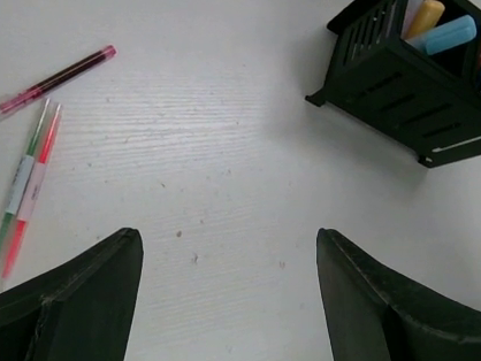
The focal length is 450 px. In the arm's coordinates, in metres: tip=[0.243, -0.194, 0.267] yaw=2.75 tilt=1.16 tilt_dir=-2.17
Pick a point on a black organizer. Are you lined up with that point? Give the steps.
Black organizer: at (425, 100)
Where the gripper would land if lowered vertically: (113, 270)
Offset right in the image ≈ 0.264 m
Offset up in the image ≈ 0.157 m
Image right, in the arm's axes = (cos(yaw), sin(yaw)) = (cos(2.75), sin(2.75)) = (-0.924, 0.382)
Image up, in the arm's axes = (-sin(yaw), cos(yaw)) = (-0.382, -0.924)
Move = offset right × image right + offset up × image up = 0.264 × (-0.924, 0.382) + 0.157 × (-0.382, -0.924) = (-0.304, -0.044) m
New position = tip + move = (0.243, -0.194) + (-0.304, -0.044) = (-0.061, -0.238) m
Distance to move = √((-0.304)² + (-0.044)²) = 0.307 m
Lined up (within 0.02 m)? 0.307 ≥ 0.02, so no
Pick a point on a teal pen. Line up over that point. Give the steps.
Teal pen: at (21, 176)
Where the gripper would land if lowered vertically: (113, 270)
Offset right in the image ≈ -0.076 m
Offset up in the image ≈ 0.072 m
Image right, in the arm's axes = (cos(yaw), sin(yaw)) = (cos(2.75), sin(2.75)) = (-0.924, 0.382)
Image up, in the arm's axes = (-sin(yaw), cos(yaw)) = (-0.382, -0.924)
Move = offset right × image right + offset up × image up = -0.076 × (-0.924, 0.382) + 0.072 × (-0.382, -0.924) = (0.043, -0.096) m
New position = tip + move = (0.243, -0.194) + (0.043, -0.096) = (0.286, -0.290) m
Distance to move = √(0.043² + (-0.096)²) = 0.105 m
Lined up to begin with (within 0.02 m)? 0.105 ≥ 0.02, so no
